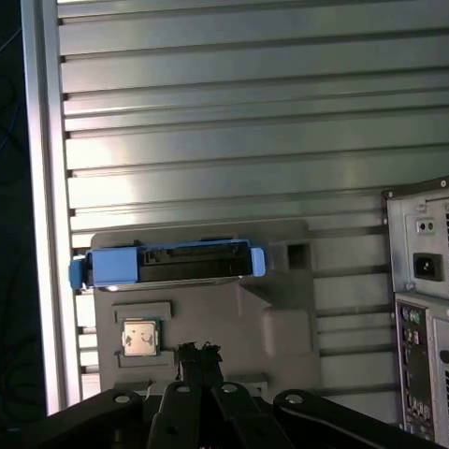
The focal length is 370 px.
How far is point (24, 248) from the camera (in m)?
1.164
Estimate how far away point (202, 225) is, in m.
0.368
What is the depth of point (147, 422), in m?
0.107
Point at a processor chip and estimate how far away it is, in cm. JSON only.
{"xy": [140, 332], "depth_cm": 35.0}
